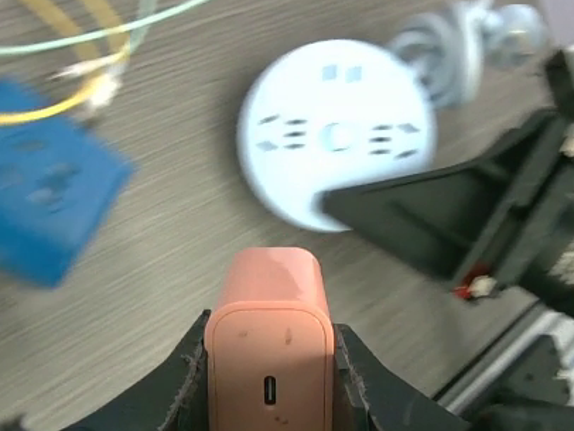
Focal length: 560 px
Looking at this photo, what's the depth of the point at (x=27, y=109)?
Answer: Roughly 8.1 in from the viewpoint.
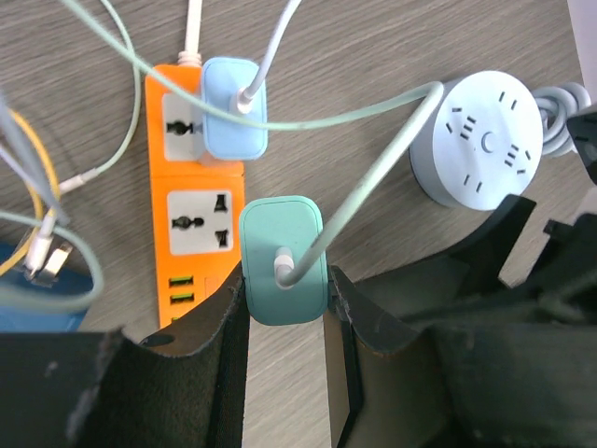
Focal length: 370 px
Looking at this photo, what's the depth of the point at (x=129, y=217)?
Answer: Roughly 8.3 in from the viewpoint.
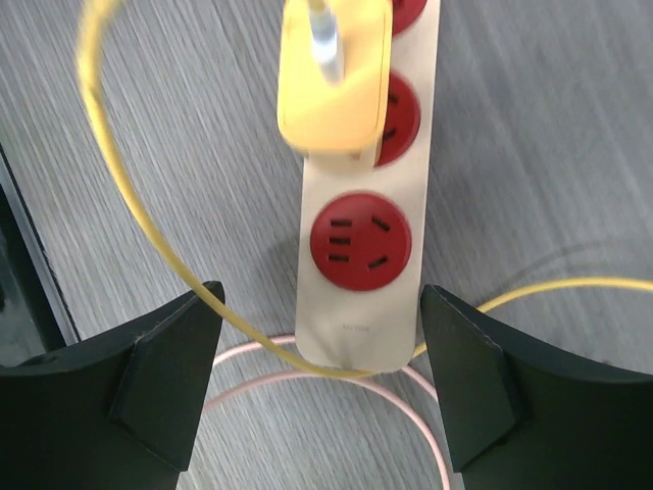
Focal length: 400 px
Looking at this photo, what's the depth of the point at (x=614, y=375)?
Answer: Roughly 2.7 in from the viewpoint.
